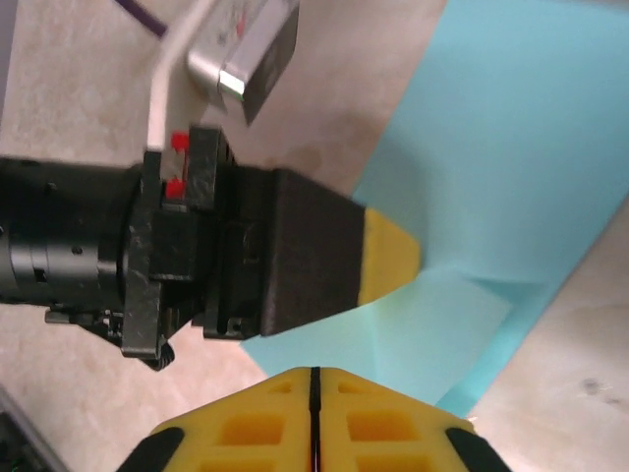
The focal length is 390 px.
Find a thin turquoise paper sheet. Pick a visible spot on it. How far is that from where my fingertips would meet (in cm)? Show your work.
Where the fingertips would meet: pixel (317, 386), depth ≈ 9.3 cm
Thin turquoise paper sheet: pixel (498, 162), depth ≈ 15.1 cm
Ahead = object depth − fingertip depth = 15.1 − 9.3 = 5.8 cm
Right of the fingertips ≈ 7.1 cm
Down from the fingertips ≈ -6.6 cm
Total distance = √(ahead² + right² + down²) = √(5.8² + 7.1² + (-6.6)²) = 11.3 cm
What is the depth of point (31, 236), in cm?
12.1
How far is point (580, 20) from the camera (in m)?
0.138
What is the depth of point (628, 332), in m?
0.125
